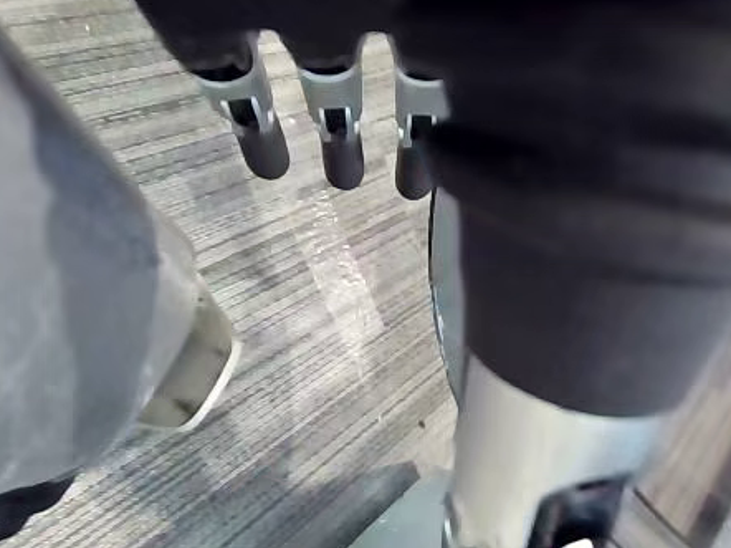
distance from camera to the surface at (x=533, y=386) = 6 centimetres
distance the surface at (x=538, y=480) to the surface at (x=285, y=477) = 46 centimetres
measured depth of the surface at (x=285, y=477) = 49 centimetres
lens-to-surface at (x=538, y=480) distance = 7 centimetres
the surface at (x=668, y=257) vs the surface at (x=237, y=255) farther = the surface at (x=237, y=255)
